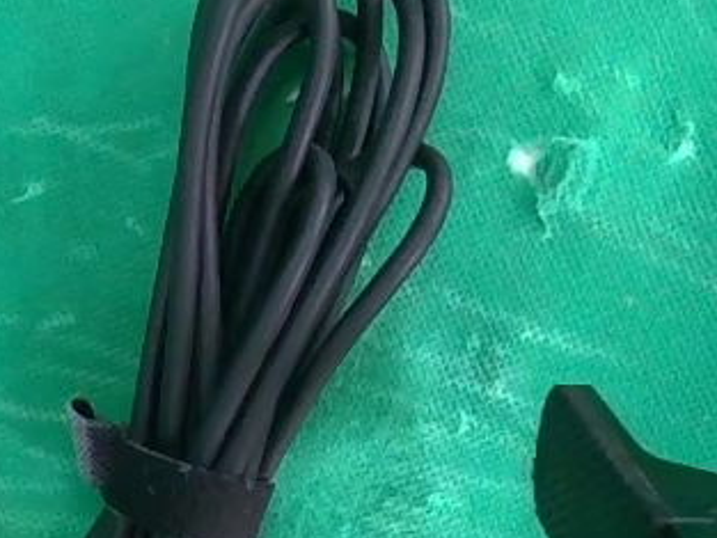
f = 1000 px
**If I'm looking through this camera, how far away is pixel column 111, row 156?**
16.2 centimetres.

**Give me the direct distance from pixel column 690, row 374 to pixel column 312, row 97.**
8.2 centimetres.

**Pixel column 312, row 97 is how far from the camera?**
14.9 centimetres.

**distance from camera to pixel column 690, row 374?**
17.9 centimetres.

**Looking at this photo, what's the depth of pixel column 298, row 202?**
14.7 centimetres.

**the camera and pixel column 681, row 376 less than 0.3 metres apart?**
Yep.

